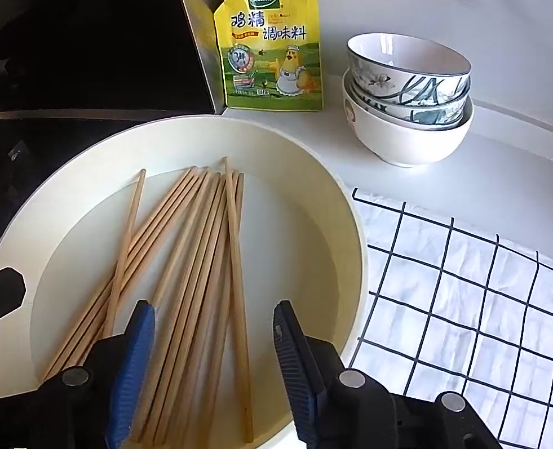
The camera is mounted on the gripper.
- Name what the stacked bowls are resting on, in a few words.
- A white surface
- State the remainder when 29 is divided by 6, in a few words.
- The remainder is 5
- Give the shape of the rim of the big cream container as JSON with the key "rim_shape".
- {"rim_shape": "round"}
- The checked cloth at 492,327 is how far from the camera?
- 23.6 centimeters
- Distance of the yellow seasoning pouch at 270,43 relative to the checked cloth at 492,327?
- 36.8 centimeters
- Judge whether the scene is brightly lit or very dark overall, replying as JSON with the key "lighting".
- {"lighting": "brightly lit"}
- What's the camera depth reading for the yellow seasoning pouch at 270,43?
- 36.6 centimeters
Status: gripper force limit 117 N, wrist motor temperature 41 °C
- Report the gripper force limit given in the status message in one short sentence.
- The gripper force limit is 117 N.
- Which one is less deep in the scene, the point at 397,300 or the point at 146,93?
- the point at 397,300
